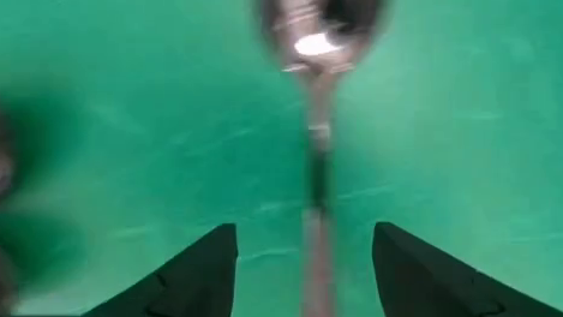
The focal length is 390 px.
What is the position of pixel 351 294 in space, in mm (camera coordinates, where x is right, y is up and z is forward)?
(26, -51, 145)

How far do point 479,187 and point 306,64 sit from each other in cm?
7.5

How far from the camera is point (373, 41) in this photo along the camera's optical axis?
0.13 m

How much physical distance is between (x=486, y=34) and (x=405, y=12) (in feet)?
0.09

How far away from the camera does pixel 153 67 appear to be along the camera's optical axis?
5.34 inches

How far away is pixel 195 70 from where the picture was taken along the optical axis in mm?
136

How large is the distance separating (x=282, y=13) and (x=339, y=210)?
0.229ft

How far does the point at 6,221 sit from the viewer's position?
0.463 feet

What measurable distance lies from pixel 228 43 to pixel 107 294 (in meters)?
0.10

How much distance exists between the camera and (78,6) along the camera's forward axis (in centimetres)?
13.3

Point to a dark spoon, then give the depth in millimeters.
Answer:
(319, 100), 136 millimeters

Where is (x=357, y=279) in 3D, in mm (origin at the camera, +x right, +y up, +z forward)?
(28, -45, 144)

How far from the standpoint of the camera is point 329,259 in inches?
5.64

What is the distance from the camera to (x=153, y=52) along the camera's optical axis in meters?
0.14

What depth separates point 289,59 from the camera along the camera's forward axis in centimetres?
13.2
